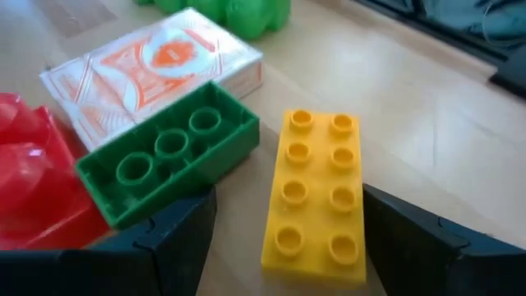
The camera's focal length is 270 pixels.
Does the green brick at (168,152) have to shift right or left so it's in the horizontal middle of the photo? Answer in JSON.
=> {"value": "right"}
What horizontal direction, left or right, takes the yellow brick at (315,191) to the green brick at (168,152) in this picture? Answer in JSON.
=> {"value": "left"}
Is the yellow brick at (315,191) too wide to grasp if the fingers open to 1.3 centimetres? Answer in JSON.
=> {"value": true}
